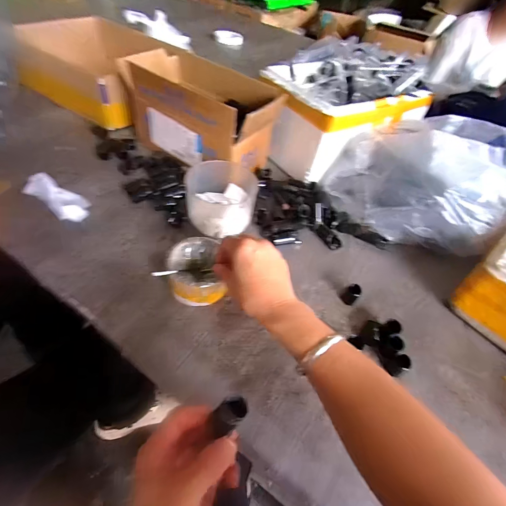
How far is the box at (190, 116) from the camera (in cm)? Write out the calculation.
Edges: (116, 60), (275, 124)
Physical size ≈ 33.4 cm
Size in the image = √((275 - 116)² + (124 - 60)²) = 171 px
Focal length ≈ 300 px
Distance = focal length × physical size / size in the image = 300 × 33.4 / 171 = 58.6 cm
